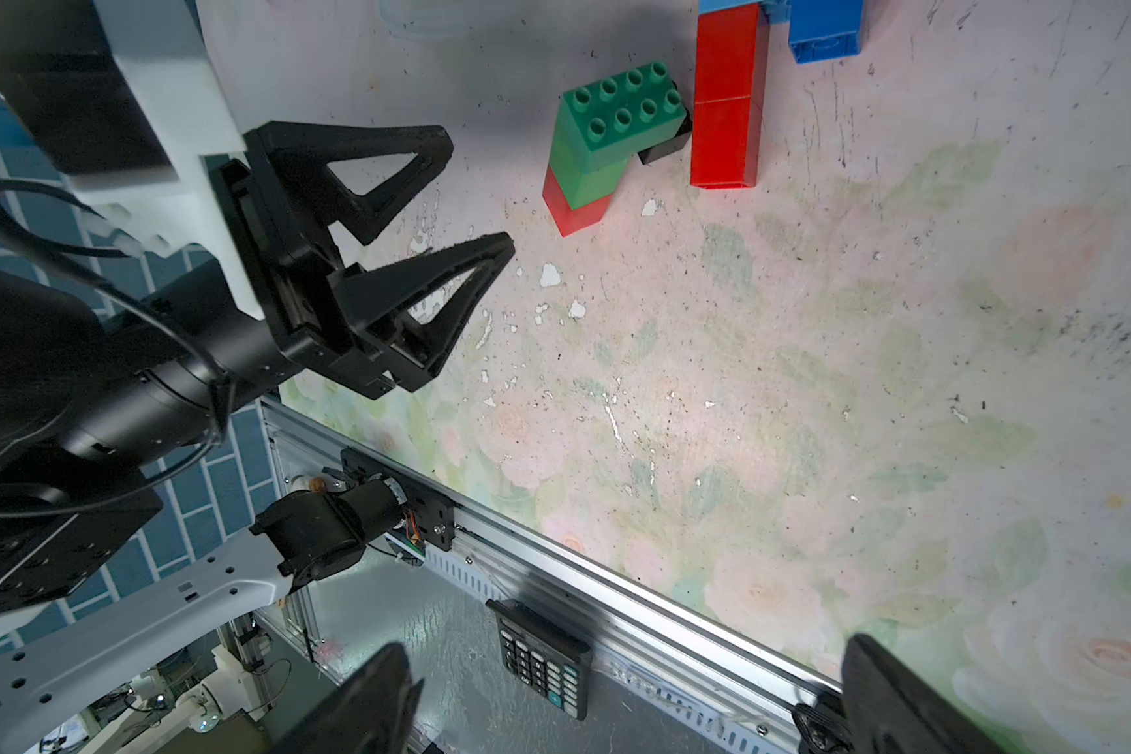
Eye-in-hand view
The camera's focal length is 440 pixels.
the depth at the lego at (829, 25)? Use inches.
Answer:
about 8.3 inches
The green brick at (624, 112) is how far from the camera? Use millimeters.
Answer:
about 237 millimeters
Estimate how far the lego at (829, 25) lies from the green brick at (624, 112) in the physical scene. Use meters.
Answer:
about 0.103 meters
